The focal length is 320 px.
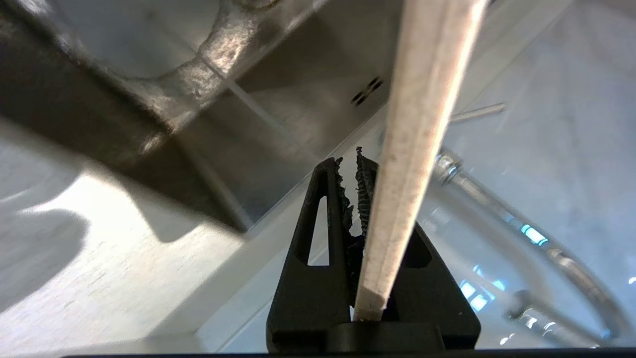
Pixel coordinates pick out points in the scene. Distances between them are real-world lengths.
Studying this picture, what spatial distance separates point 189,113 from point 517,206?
1.627 ft

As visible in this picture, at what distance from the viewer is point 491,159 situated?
482mm

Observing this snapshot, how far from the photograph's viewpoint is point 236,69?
18.42 inches

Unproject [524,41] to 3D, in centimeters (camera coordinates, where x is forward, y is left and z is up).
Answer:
(53.3, -34.7, 23.4)

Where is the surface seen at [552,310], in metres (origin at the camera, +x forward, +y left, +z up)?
(0.406, -0.300, -0.166)

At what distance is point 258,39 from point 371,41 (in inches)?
6.44

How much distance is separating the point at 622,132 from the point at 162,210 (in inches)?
24.02

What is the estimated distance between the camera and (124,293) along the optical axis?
0.938 feet

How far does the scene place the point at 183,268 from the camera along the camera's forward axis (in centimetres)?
33.0

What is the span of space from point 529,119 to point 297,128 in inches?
14.11

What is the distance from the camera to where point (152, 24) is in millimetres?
367

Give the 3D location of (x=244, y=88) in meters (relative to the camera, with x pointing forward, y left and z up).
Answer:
(0.476, 0.111, 0.137)

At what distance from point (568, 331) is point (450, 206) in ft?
0.675

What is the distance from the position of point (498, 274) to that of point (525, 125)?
233mm

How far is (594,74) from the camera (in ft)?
1.626

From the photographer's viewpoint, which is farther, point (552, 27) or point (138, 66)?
point (552, 27)

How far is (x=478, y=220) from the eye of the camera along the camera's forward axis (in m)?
0.456

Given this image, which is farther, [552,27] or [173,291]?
[552,27]

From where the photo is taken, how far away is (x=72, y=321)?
0.843 ft

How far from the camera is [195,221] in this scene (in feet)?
0.961
